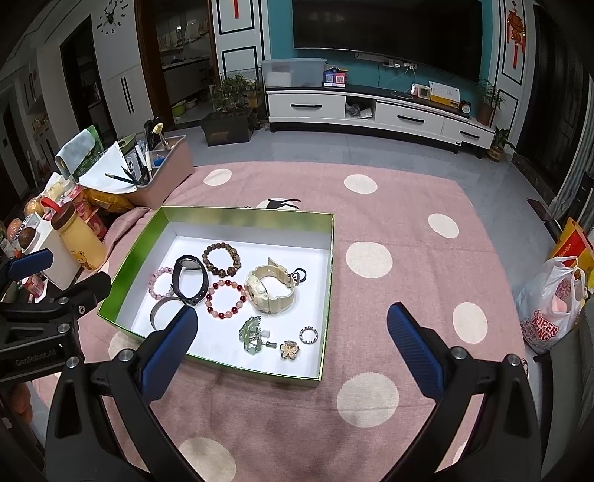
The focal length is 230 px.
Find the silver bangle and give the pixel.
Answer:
[160,314]

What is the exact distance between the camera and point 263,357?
0.242 meters

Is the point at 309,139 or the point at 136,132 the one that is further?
the point at 136,132

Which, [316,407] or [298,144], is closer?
[316,407]

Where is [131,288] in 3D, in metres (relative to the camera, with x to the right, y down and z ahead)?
(-0.236, 0.070, 0.267)

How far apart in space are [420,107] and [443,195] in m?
1.458

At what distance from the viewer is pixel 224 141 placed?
1.677 meters

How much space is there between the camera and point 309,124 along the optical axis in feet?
5.522

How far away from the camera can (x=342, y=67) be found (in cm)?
149.9

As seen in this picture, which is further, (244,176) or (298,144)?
(298,144)

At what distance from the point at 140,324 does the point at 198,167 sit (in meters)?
0.429

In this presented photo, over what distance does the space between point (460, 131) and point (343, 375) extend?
2.098m

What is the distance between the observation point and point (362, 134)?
66.38 inches

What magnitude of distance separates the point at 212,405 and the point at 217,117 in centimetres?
189.4

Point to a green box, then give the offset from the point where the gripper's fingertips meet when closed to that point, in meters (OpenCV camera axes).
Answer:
(238, 217), offset (-0.081, -0.070, 0.193)

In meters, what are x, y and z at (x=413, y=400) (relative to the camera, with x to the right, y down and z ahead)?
(0.139, 0.187, 0.190)

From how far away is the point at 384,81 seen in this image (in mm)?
1515

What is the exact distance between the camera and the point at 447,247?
0.341 metres

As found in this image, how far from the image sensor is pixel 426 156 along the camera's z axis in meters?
1.498
